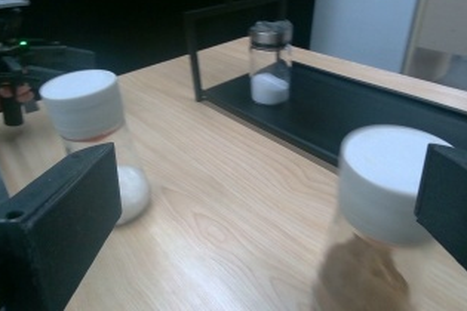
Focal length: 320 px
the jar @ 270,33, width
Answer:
0.062 meters
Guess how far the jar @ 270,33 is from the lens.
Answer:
0.461 meters
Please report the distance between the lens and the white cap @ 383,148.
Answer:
0.166 meters
